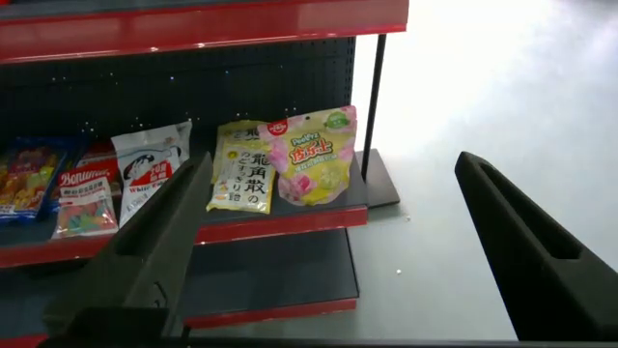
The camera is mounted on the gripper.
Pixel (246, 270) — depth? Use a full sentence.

In this image, the depth of pixel (246, 270) is roughly 101.4 cm.

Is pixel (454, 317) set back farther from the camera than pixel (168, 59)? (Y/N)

Y

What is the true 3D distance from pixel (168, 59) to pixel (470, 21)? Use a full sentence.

Measured point to point, pixel (168, 59) and pixel (470, 21) are 202.5 cm apart.

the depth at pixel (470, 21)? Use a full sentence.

The range from the camera to pixel (470, 21) is 201.8 cm.

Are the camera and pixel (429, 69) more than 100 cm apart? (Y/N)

Y

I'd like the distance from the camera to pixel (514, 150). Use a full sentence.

The picture puts pixel (514, 150) at a depth of 147.7 cm.

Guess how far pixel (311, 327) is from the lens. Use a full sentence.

Along the camera's viewing axis, pixel (311, 327) is 100.7 cm out.

